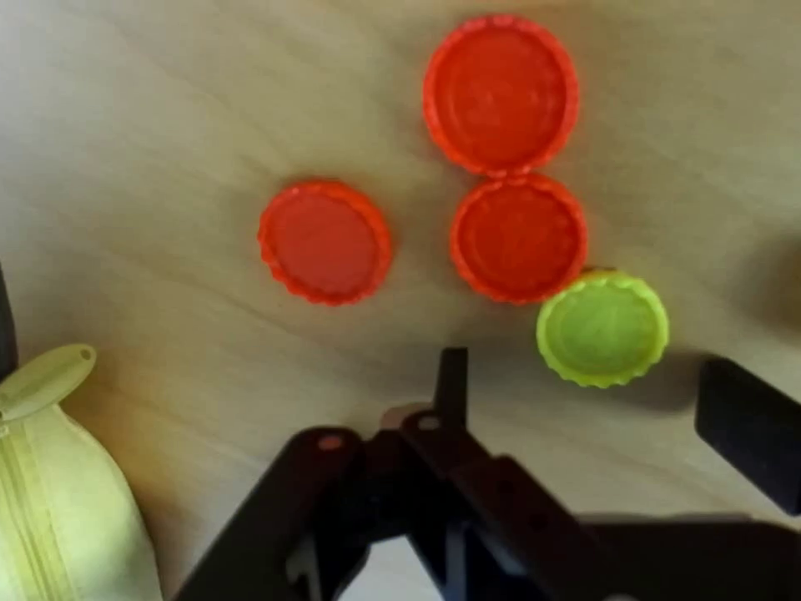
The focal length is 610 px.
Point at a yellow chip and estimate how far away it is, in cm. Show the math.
Pixel: (603, 328)
Endpoints: (552, 369), (656, 293)
Size in pixels = sqrt((656 - 552)^2 + (369 - 293)^2) = 129 px
Physical size: about 3.2 cm
Depth = focal length * physical size / size in pixels = 610 * 3.2 / 129 = 15.1 cm
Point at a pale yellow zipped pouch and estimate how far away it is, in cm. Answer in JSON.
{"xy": [38, 510], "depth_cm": 16.9}
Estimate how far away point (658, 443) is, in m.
0.177
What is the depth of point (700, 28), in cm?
12.0
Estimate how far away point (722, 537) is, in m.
0.092
